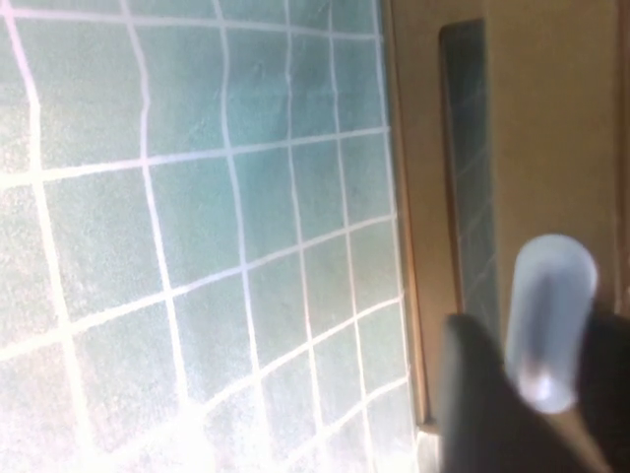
depth reading for the spot at pixel 182,75 = 23.1 cm
depth to the spot at pixel 27,74 = 18.4 cm
distance from the spot at pixel 68,68 to the spot at pixel 200,277 = 9.0 cm
point-to-point distance the spot at pixel 27,74–the spot at pixel 434,19 = 21.1 cm
